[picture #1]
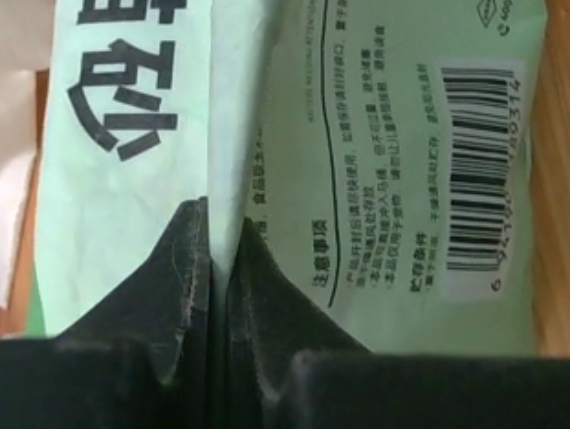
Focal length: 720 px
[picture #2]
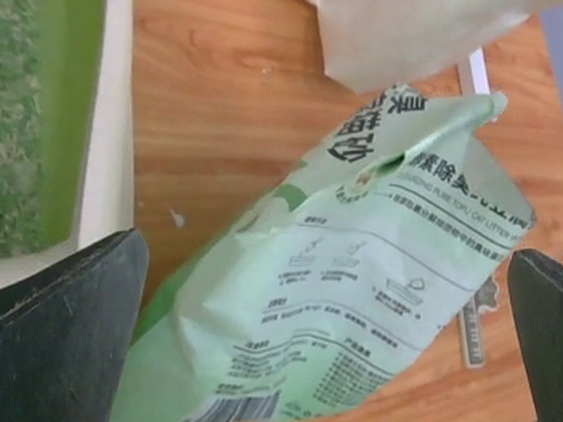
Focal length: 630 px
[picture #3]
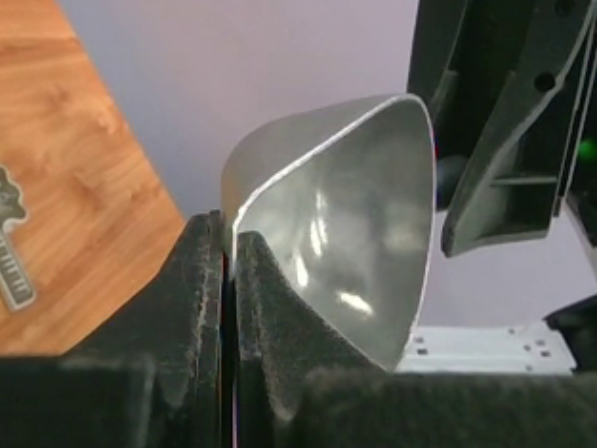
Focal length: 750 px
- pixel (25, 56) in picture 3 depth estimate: 647mm
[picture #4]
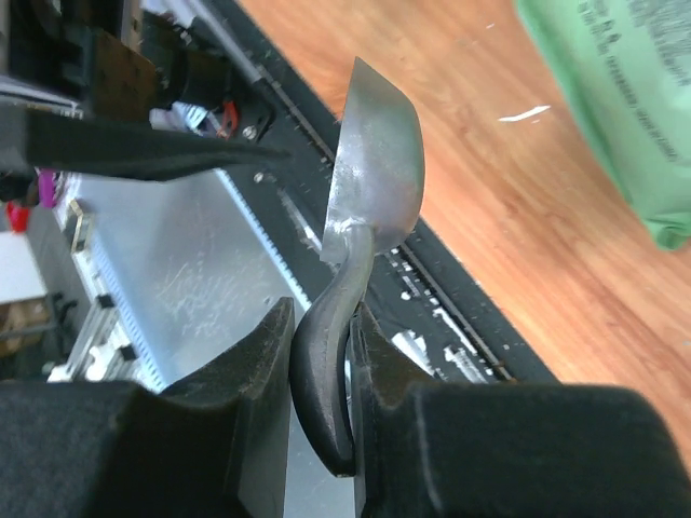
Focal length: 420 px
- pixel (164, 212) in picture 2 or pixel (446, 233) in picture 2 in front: Pixel (446, 233) in picture 2
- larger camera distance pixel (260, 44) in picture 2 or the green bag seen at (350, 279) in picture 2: Pixel (260, 44) in picture 2
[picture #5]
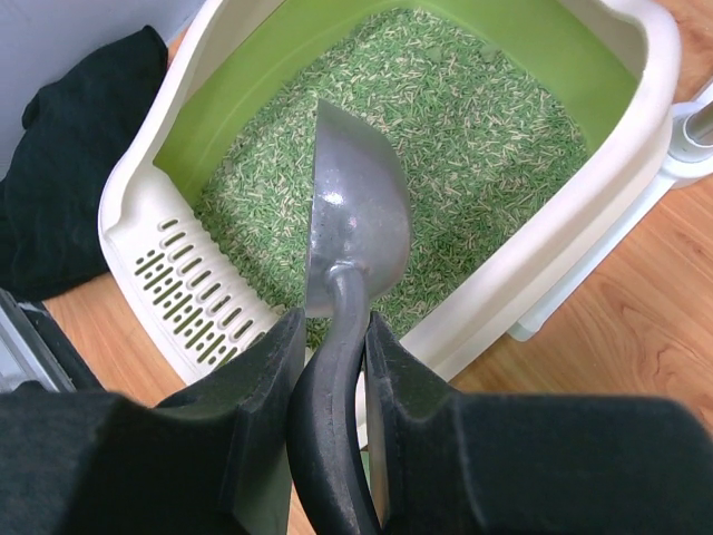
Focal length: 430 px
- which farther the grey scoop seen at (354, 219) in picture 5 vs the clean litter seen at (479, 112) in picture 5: The clean litter
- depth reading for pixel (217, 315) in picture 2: 311mm
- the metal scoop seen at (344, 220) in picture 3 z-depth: 229mm
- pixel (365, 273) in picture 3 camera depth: 231mm
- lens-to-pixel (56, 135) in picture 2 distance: 385mm
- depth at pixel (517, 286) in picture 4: 315mm
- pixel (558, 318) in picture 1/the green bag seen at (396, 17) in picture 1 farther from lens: Pixel (558, 318) in picture 1
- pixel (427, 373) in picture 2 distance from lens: 565mm
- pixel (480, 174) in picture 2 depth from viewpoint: 364mm
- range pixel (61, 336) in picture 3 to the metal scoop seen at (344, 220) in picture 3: 355mm
